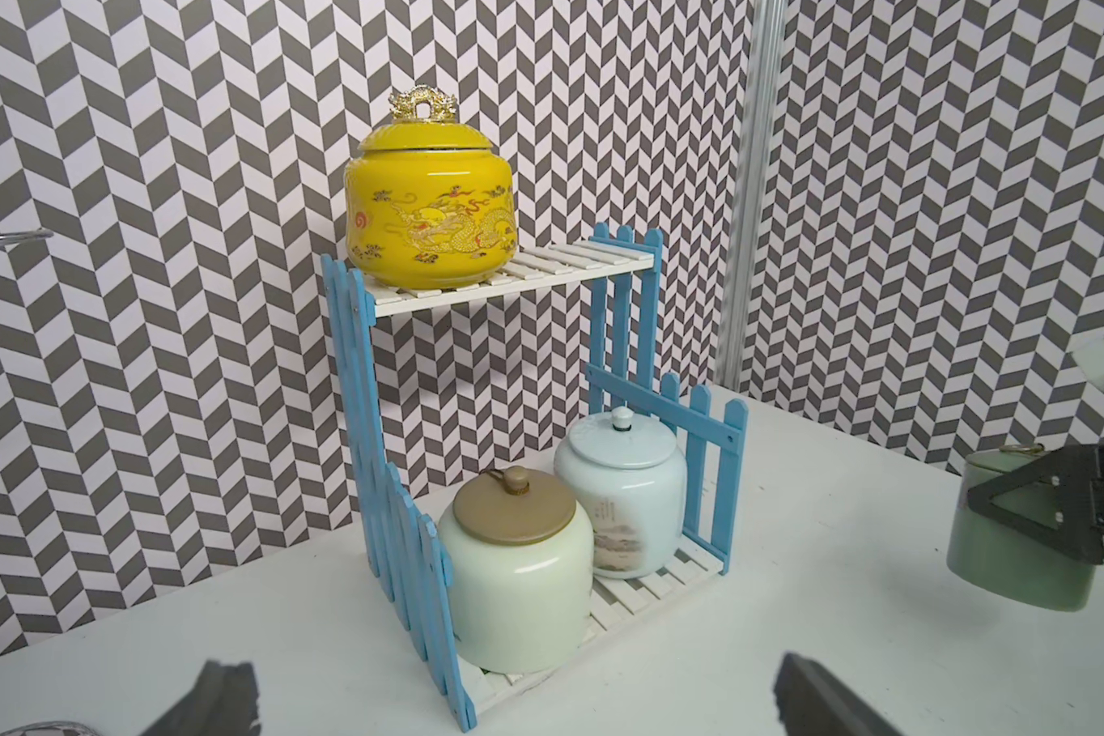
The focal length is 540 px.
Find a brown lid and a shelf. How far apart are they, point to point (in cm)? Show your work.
Brown lid: at (514, 512), depth ≈ 42.1 cm
Shelf: at (608, 265), depth ≈ 49.0 cm
Offset in the image plane ≈ 21.0 cm
Depth offset = 49.0 − 42.1 = 6.9 cm
Distance = √(offset in the image plane² + depth offset²) = √(21.0² + 6.9²) = 22.1 cm
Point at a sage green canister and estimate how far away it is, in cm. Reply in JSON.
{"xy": [1009, 559], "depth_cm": 38.3}
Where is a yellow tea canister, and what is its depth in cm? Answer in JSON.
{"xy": [429, 217], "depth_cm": 37.3}
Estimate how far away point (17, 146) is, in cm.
40.8
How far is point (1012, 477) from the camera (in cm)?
38.0
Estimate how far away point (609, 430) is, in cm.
50.3
